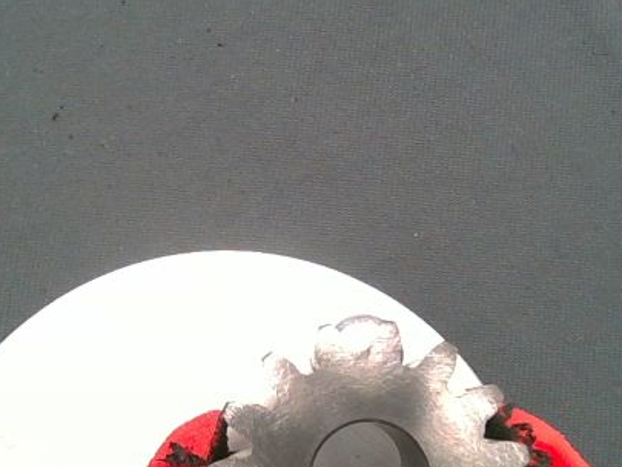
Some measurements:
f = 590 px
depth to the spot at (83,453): 4.7 in
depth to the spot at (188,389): 4.8 in
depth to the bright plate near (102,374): 4.8 in
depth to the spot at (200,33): 5.7 in
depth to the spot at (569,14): 5.9 in
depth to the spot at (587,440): 5.3 in
